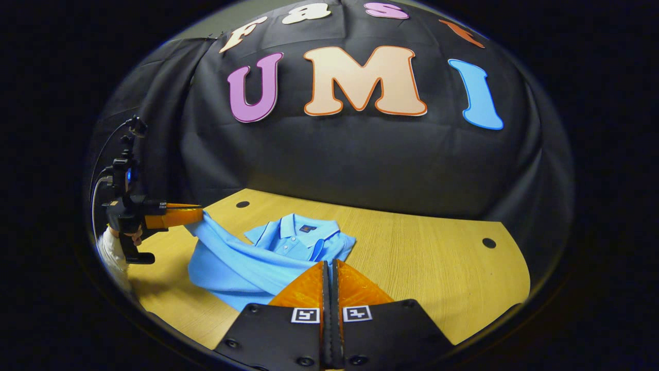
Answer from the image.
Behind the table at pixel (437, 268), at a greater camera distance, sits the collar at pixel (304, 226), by 19 cm.
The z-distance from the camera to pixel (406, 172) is 45 cm.
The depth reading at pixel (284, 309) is 6 cm.
